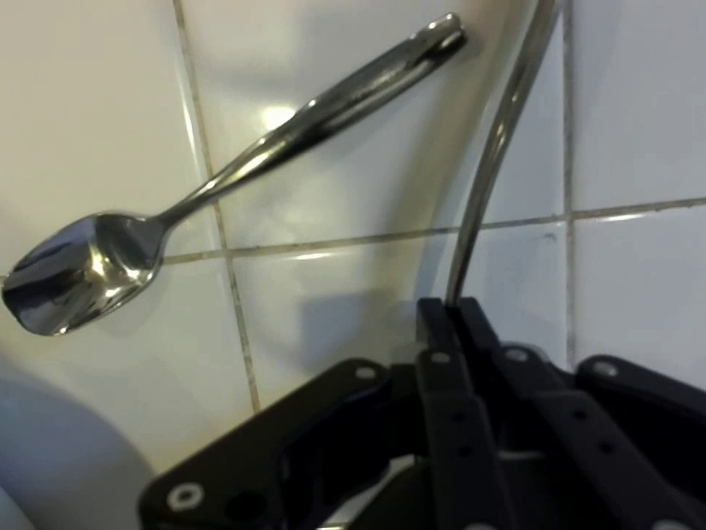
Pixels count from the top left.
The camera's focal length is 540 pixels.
- So how far away from us is the point at (557, 209) in this picture in millimetres? Roughly is fine.
- 177 mm
- What's the camera depth reading for the silver spoon near (292, 140) in millimetres? Roughly is fine.
- 170 mm
- Is distance camera to the point at (392, 281) smaller than 120 mm?
- No
- What is the Euclidean distance between the silver spoon near (292, 140) and the point at (334, 117) in millimetres? Roughly is fine.
- 15 mm
- Let me check the distance from the point at (298, 140) to the point at (557, 209). Report lengths in millimetres. Roughly is fine.
- 87 mm
- Estimate, in the real 3D scene, the distance from the point at (301, 154) to the point at (319, 55). Report lengths in millimetres. Roughly is fine.
- 30 mm
- What's the range from the camera to the point at (301, 154) in millimetres? Roughly is fine.
- 173 mm
